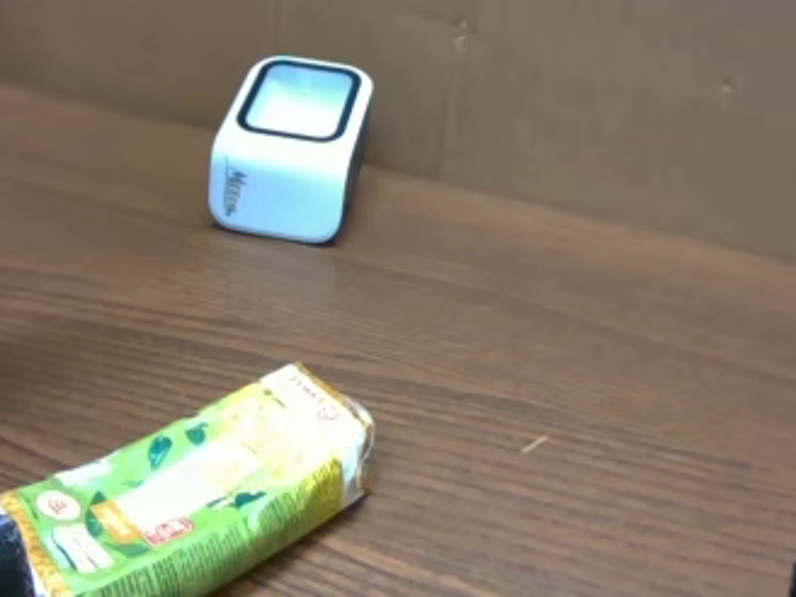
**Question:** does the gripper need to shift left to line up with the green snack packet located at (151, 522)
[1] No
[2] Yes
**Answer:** [2]

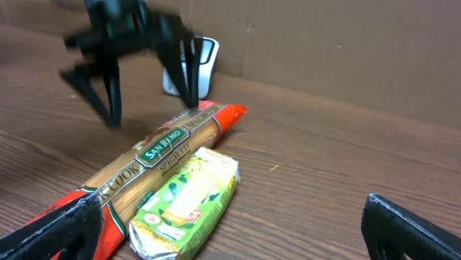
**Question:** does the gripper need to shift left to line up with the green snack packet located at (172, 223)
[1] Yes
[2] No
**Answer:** [1]

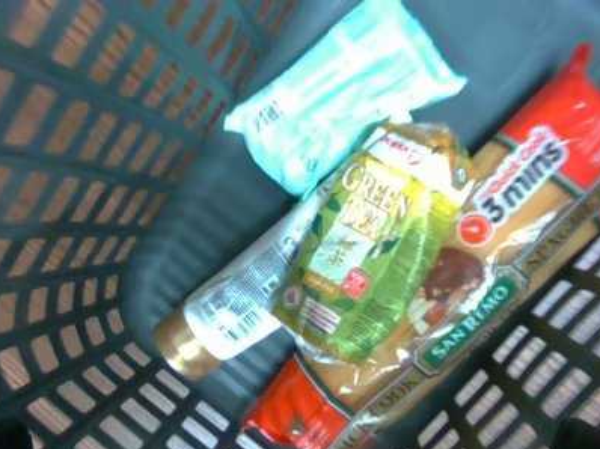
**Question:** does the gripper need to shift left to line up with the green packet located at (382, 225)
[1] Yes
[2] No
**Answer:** [2]

